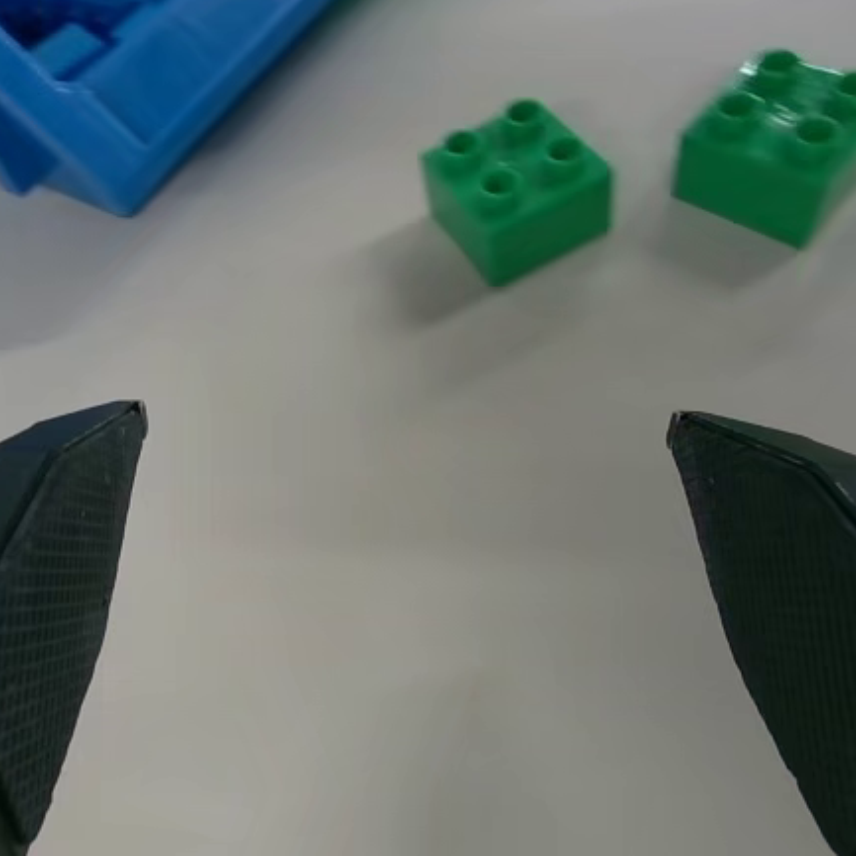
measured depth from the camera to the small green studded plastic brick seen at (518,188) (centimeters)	16.0
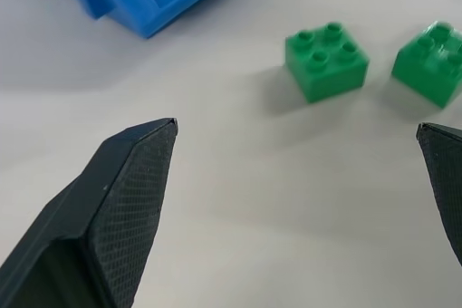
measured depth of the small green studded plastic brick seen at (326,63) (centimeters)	16.5
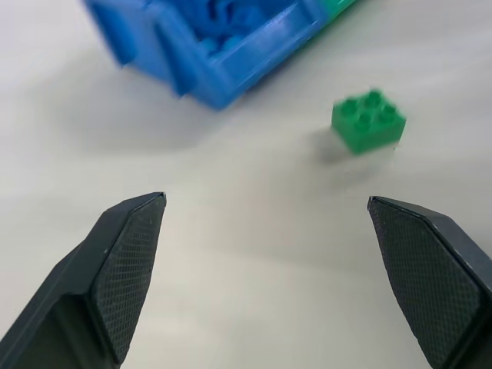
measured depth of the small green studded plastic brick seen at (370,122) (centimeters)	17.8
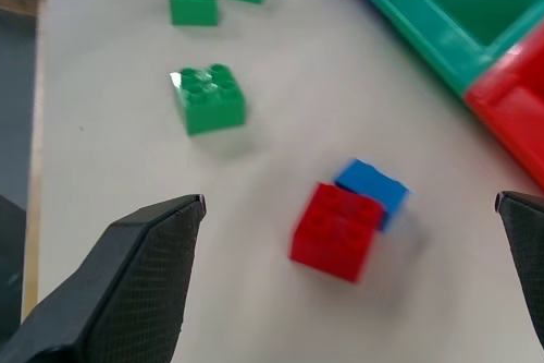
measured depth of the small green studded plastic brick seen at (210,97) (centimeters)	21.7
